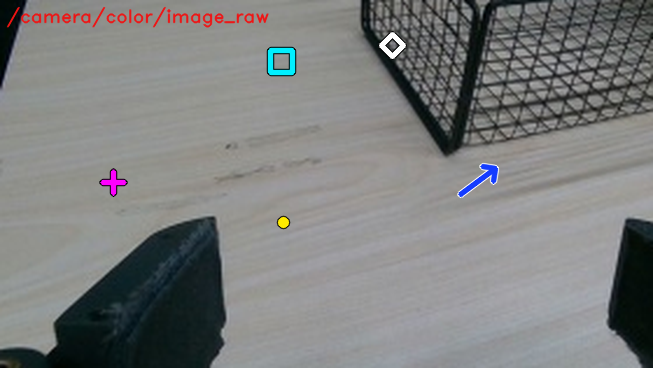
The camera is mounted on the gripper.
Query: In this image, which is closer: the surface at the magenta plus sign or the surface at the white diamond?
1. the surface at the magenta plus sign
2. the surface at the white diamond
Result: 1
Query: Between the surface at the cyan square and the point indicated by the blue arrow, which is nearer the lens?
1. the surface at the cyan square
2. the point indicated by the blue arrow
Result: 2
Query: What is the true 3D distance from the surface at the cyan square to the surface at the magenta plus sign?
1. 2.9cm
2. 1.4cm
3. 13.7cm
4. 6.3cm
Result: 3
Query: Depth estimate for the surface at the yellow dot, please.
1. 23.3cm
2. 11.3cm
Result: 1
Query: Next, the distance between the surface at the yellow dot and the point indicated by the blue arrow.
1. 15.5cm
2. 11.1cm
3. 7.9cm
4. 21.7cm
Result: 2
